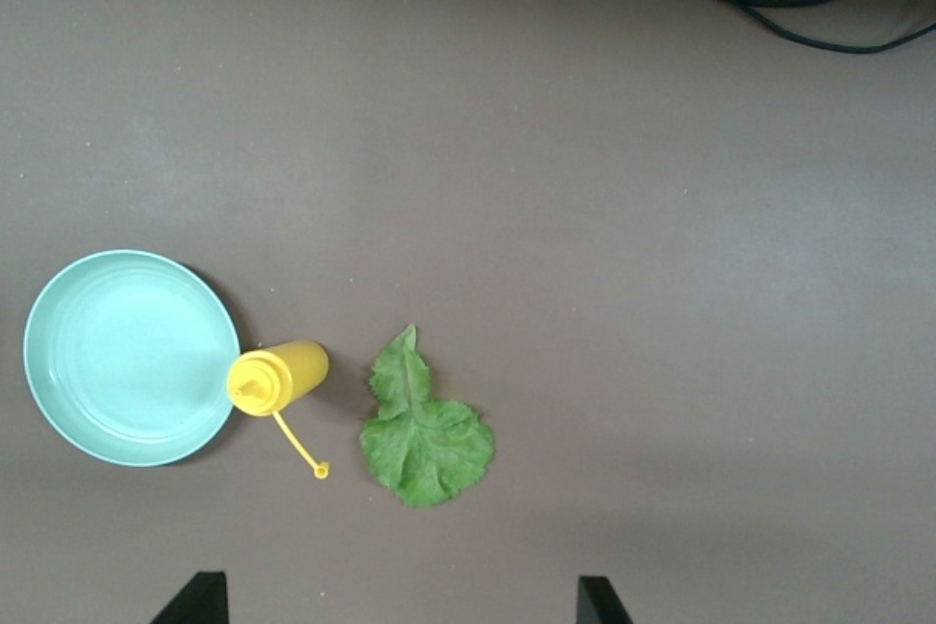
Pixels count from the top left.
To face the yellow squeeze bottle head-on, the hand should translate 112 millimeters to the left and 26 millimeters up.
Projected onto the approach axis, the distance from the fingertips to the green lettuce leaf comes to 393 millimeters.
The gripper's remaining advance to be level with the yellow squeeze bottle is 255 millimeters.
